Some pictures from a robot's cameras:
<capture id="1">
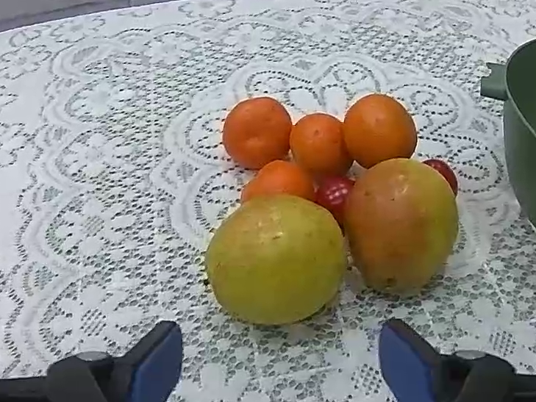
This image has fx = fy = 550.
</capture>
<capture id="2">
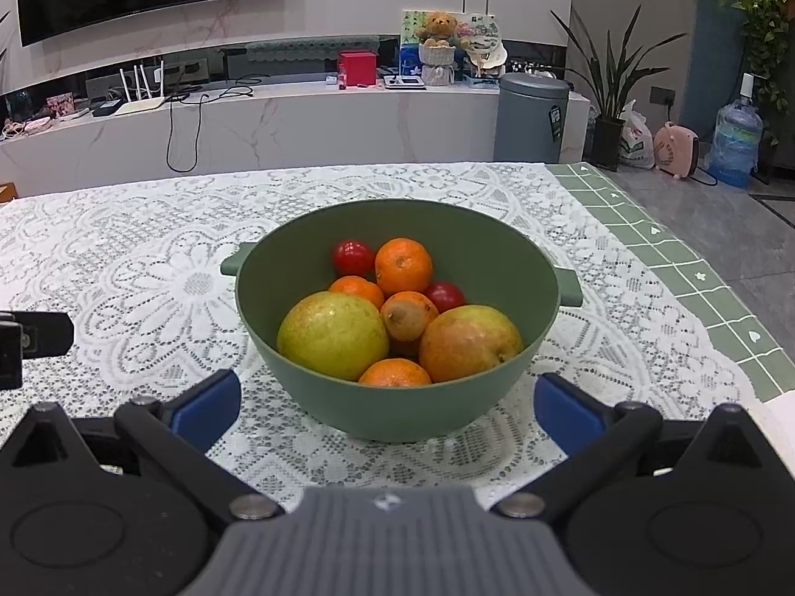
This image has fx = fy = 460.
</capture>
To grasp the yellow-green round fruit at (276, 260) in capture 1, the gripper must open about 7 centimeters.
